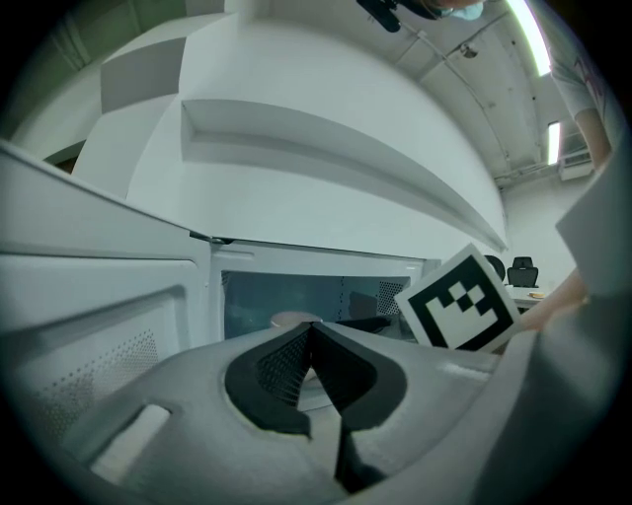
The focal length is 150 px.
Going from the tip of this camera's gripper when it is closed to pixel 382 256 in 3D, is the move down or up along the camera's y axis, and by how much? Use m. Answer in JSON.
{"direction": "up", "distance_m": 0.043}

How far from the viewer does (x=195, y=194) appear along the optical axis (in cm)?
41.7

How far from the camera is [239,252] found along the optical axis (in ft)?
0.477

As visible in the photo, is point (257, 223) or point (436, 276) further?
point (257, 223)

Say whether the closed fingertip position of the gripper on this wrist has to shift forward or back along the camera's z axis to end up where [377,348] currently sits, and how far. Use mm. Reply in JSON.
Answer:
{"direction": "back", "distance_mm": 42}

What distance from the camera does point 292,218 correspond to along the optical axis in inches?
20.86

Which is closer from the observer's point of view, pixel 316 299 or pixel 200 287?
pixel 200 287

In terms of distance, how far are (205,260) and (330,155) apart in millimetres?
667

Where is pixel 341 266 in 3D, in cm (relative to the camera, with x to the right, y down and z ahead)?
(3.3, 2.1, 18.5)

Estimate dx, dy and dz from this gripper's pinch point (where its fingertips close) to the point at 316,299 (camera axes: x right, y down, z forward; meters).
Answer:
(-0.003, 0.100, 0.338)

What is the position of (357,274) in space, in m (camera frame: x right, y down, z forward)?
(0.058, 0.034, 0.195)

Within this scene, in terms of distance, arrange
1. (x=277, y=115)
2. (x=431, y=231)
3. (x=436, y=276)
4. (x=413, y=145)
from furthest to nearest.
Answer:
(x=431, y=231)
(x=413, y=145)
(x=277, y=115)
(x=436, y=276)

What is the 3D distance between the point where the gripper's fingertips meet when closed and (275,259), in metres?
0.082

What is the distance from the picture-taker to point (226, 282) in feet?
0.538

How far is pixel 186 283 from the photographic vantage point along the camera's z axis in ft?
0.280

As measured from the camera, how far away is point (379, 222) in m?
0.666

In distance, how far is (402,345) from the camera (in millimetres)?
67

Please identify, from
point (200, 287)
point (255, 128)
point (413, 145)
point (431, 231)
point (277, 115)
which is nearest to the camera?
point (200, 287)

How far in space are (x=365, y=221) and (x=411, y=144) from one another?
18.50 inches

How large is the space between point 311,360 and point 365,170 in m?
0.776

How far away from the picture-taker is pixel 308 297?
1.452 feet

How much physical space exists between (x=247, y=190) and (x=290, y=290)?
37.3cm

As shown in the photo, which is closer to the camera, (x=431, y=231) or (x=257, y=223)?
(x=257, y=223)

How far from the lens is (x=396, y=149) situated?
51.8 cm

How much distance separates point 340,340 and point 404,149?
786mm

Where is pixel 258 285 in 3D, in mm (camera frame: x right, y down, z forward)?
(-159, 100, 396)
